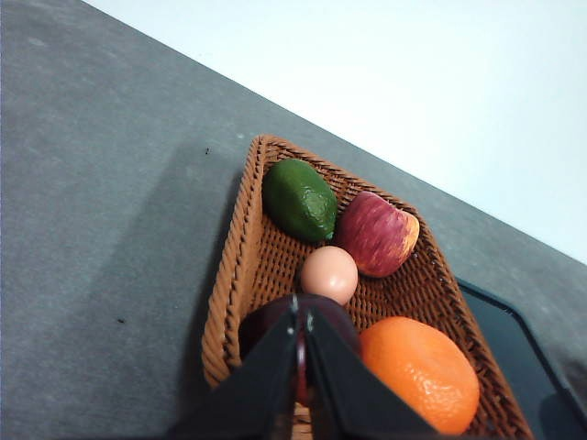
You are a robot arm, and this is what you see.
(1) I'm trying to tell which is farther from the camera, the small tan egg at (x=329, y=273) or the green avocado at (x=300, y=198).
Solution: green avocado
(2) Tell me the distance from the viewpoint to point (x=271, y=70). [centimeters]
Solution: 68.3
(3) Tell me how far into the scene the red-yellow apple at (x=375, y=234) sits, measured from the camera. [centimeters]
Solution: 35.1
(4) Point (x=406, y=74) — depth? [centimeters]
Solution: 69.1
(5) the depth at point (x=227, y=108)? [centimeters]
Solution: 57.9
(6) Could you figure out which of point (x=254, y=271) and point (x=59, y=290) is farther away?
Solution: point (x=254, y=271)
